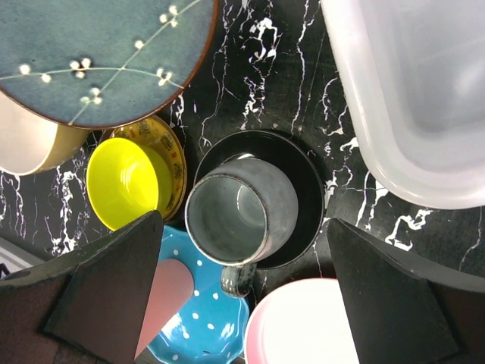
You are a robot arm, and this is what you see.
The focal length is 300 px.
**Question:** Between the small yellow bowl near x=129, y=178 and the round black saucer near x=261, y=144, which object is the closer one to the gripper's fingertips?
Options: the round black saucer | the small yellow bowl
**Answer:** the round black saucer

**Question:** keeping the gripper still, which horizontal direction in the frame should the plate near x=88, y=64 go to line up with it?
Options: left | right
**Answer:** right

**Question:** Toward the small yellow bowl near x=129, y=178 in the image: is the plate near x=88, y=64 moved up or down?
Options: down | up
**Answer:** down

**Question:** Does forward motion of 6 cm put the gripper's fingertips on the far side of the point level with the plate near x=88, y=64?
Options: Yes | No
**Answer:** No

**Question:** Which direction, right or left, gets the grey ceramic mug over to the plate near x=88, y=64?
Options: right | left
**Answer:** left

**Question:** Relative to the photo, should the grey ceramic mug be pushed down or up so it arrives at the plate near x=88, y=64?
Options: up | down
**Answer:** up

